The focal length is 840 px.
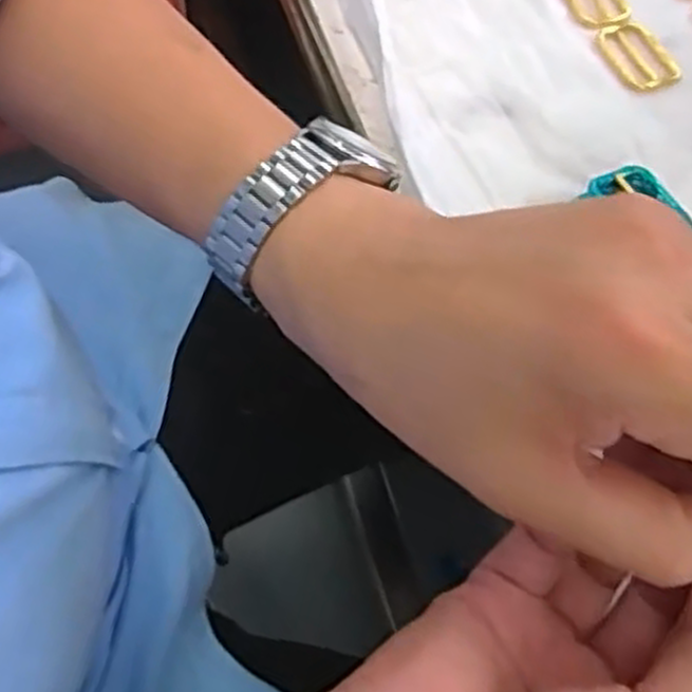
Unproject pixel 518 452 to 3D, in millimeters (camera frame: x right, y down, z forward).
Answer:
(43, 24, 227)

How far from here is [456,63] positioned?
1.403 ft

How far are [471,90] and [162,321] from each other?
0.206m

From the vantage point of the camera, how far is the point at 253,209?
0.910 feet

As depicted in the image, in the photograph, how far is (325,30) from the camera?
441 millimetres

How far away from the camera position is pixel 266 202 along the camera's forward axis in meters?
0.277

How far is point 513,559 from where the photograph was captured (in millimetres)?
294

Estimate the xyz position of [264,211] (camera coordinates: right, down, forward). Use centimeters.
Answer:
(-2.7, -4.6, 27.6)

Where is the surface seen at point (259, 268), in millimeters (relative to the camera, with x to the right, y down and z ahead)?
(-29, -27, 277)

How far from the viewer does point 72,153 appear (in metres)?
0.314

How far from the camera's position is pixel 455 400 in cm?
22.6

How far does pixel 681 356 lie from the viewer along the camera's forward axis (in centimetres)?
19.7

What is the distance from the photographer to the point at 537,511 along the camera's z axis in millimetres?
237
